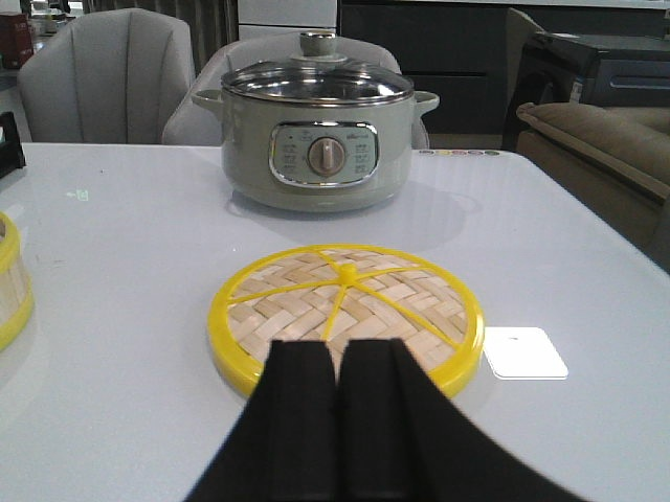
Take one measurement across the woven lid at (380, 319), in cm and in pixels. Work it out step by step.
True size: about 21.5 cm
Edge pixels: (208, 319), (482, 320)
Size in the image = sqrt((482 - 208)^2 + (320 - 319)^2) = 274 px
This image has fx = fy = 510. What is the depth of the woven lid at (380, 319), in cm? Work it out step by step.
Depth = focal length * true size / size in the image = 510 * 21.5 / 274 = 40.0 cm
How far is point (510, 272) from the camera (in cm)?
52.1
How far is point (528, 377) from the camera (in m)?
0.384
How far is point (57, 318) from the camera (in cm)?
42.7
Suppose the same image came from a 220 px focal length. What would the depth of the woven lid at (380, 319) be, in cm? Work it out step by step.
Depth = focal length * true size / size in the image = 220 * 21.5 / 274 = 17.3 cm
